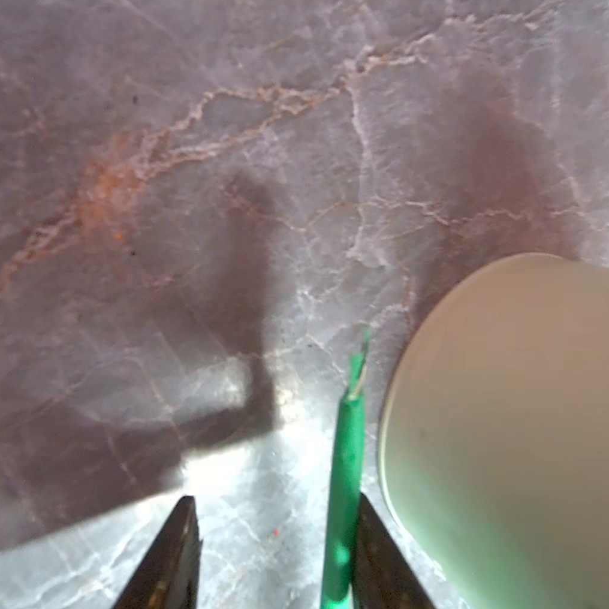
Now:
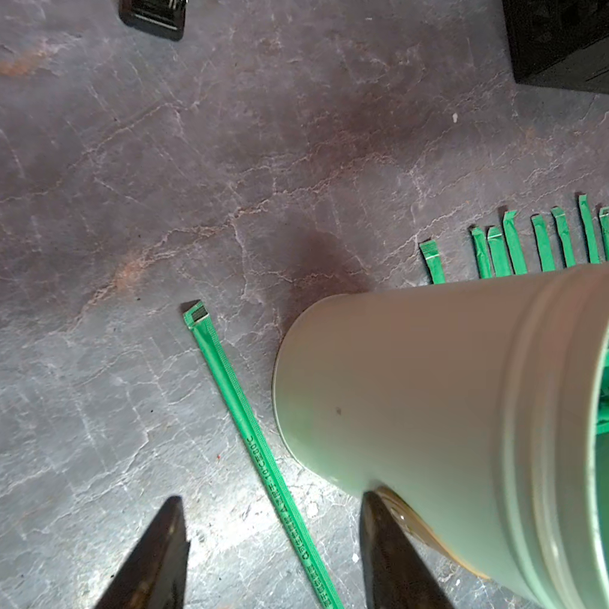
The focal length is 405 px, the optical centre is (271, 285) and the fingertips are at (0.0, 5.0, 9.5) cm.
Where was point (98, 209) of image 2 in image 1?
[26, 17]
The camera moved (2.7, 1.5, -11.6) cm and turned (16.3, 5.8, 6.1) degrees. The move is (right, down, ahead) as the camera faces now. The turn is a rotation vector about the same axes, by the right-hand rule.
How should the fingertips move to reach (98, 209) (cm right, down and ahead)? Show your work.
In image 1: (26, 17)
Lens distortion: small
Without the rotation = (26, 17) rotated by (-16.3, -5.8, -6.1) degrees = (-18, 174)
Parallax in x = -18 − 98 = -116 px
Pixels from centre = -18 − 271 = -289 px
Depth = (focal length × move right − pixels from centre × move ahead) ÷ parallax = (405 × 2.7 − (-289) × (-11.6)) ÷ (-116) = (1093.5 − 3352.4) ÷ (-116) = -2258.9 ÷ (-116) = 19.5 cm
Right of the camera ≈ -8.3 cm
Down from the camera ≈ -3.4 cm
From the fingertips = (right, down, depth) − fingertips = (-8.3, -3.4, 19.5) − (0.0, 5.0, 9.5) = (-8.3, -8.4, 10.0) cm
If I closed now, would that point be between the fingertips? no
